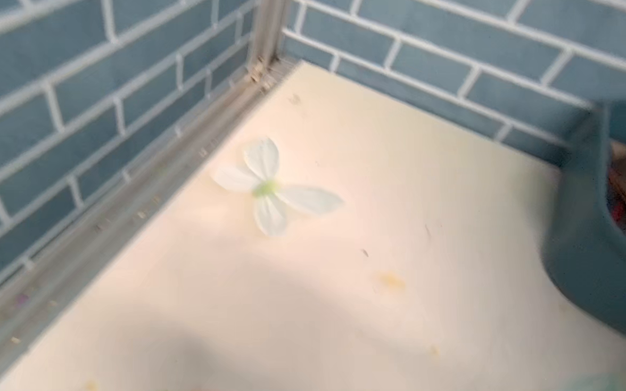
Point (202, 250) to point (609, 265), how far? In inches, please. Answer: 11.2
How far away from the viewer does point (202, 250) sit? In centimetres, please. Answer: 26.8
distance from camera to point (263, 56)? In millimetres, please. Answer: 499
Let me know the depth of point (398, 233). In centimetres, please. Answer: 34.1
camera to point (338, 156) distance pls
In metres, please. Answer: 0.388
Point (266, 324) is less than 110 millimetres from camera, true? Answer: No
